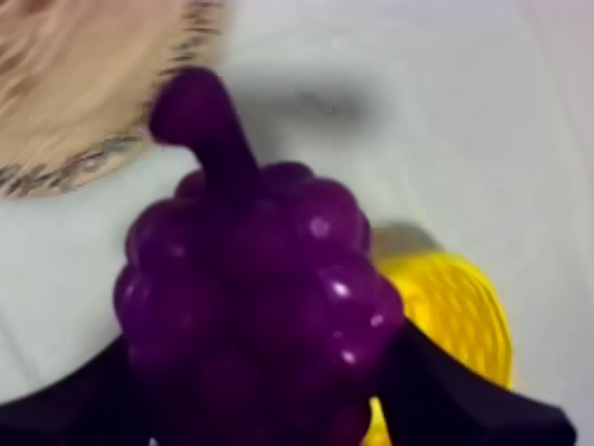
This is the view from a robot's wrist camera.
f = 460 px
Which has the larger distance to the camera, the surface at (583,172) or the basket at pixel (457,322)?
I think the surface at (583,172).
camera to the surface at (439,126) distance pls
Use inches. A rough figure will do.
The surface at (439,126) sits about 14 in away.
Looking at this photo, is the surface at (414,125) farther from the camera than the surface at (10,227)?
yep
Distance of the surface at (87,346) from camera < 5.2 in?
nope
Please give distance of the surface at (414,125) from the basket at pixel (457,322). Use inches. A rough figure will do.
Close to 6 in.
